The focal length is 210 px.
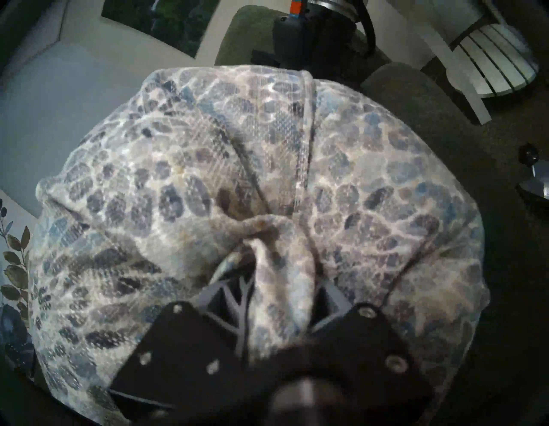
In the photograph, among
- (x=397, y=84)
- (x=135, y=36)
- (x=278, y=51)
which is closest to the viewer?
(x=278, y=51)

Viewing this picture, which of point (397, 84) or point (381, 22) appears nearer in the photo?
point (397, 84)

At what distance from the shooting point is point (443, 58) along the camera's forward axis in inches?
19.04

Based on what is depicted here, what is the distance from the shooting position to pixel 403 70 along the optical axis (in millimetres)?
304

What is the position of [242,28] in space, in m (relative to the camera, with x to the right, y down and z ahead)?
(-0.060, -0.349, 0.341)

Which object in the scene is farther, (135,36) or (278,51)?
(135,36)

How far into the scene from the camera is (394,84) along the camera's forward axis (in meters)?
0.286

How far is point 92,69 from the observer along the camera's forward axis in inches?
43.38

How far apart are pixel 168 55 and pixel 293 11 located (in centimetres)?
153.1

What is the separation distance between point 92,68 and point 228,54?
155.6 cm

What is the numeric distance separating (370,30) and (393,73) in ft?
0.555

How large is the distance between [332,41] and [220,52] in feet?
1.018

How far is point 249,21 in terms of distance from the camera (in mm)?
333

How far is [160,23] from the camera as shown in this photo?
1.019 m

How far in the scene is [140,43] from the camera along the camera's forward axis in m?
1.119

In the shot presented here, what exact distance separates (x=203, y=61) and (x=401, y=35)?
3.870 feet

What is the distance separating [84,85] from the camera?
1024mm

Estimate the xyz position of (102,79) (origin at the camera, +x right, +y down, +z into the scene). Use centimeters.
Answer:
(-115.2, -89.9, 112.1)

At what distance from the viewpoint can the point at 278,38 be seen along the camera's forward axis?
0.580 ft

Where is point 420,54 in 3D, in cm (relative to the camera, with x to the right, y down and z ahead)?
(80.8, -87.7, 93.0)

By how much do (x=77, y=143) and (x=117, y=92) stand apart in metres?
0.496

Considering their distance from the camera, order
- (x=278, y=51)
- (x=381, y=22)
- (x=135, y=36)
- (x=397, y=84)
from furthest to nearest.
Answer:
(x=135, y=36) > (x=381, y=22) > (x=397, y=84) > (x=278, y=51)
